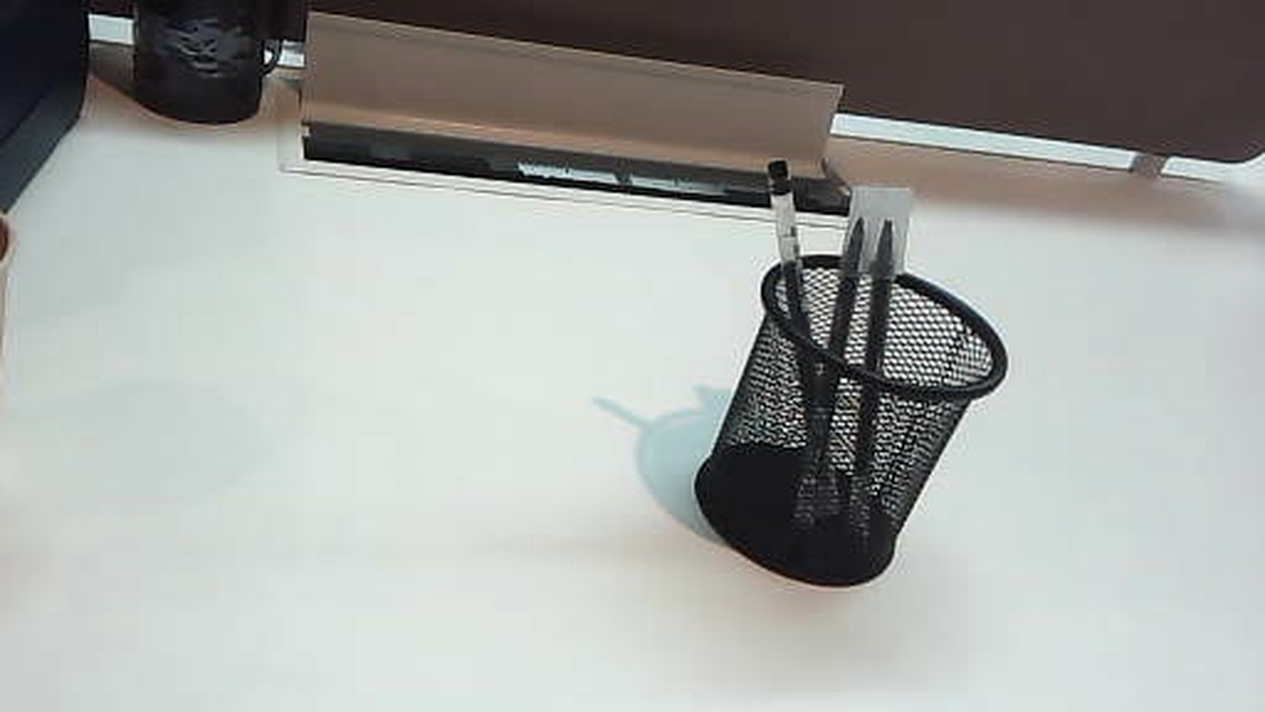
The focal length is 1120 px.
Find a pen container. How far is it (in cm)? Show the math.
Position in the image: (831, 441)
Edge pixels: (799, 579), (901, 275)
Span in the image = √((901 - 799)² + (579 - 275)²) = 321 px
Real span ≈ 12.6 cm
Depth = focal length × real span / span in the image = 1120 × 12.6 / 321 = 44.0 cm
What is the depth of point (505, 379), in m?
0.502
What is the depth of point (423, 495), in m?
0.428
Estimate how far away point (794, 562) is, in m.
0.430
